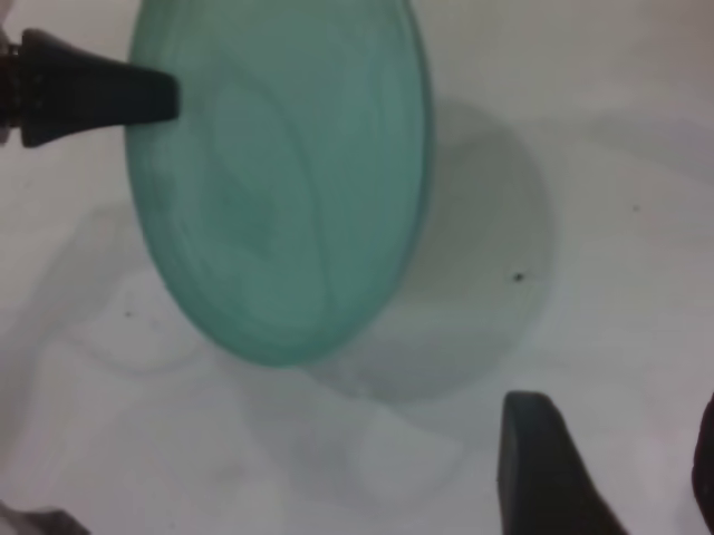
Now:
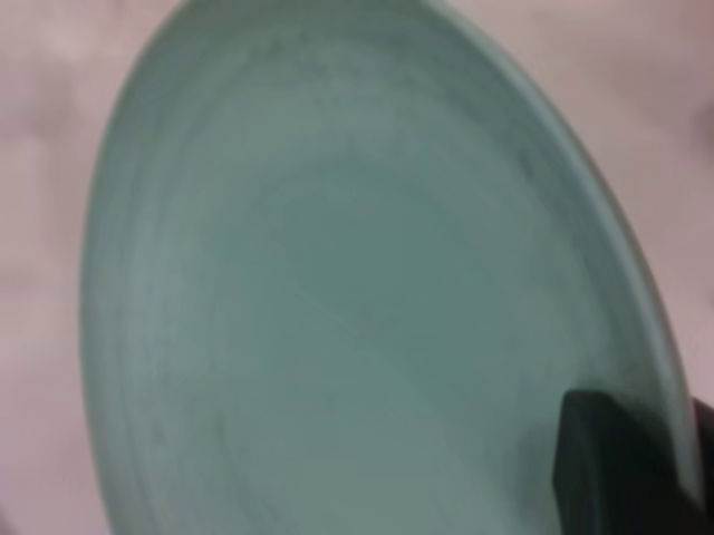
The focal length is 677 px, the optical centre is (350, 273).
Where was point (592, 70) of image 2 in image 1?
[659, 144]
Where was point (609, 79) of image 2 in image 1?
[677, 146]
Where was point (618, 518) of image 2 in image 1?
on the gripper
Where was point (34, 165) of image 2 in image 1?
[207, 364]
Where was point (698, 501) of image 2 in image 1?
on the gripper
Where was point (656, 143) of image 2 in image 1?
out of view
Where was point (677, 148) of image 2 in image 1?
out of view
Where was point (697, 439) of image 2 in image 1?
on the gripper
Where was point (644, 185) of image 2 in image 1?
out of view
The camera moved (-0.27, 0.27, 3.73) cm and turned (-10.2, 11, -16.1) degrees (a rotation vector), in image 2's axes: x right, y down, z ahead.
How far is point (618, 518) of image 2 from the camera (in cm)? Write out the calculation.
Same point in image 1: it moves with the camera, so can't triangulate
Depth by eye ≈ 8.1 cm
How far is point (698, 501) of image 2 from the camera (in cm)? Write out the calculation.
Same point in image 1: it moves with the camera, so can't triangulate
Depth by eye ≈ 10.3 cm
